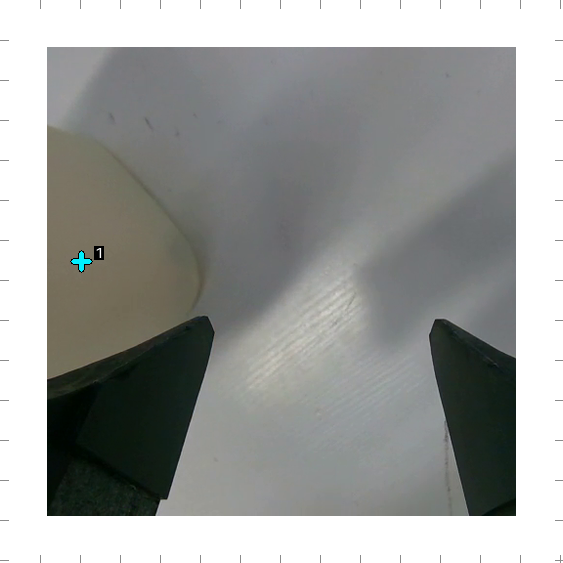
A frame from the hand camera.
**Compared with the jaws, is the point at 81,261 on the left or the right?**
left

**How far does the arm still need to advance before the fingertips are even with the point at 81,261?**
roughly 0.047m

